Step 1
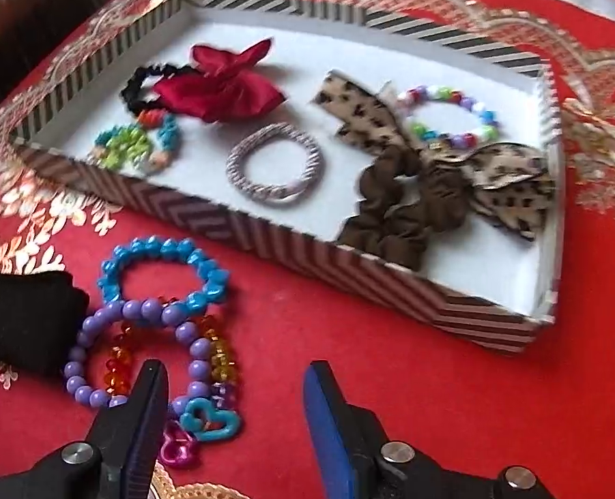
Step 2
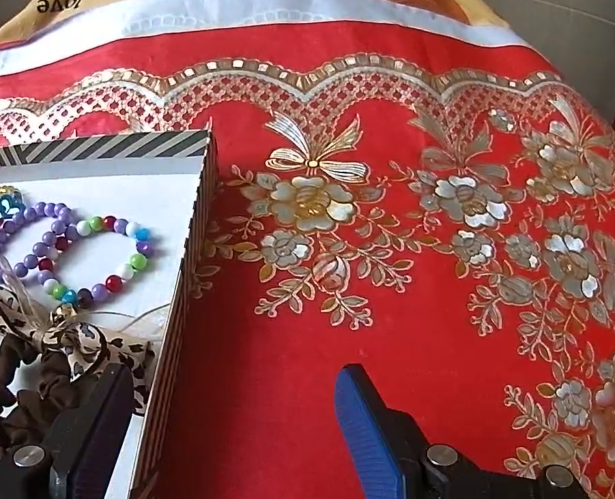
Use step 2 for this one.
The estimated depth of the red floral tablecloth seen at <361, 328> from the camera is 20.6 cm.
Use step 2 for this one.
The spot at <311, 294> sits 21.7 cm from the camera.
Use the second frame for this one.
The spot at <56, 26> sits 31.6 cm from the camera.
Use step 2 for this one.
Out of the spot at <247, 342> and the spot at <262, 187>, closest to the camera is the spot at <247, 342>.
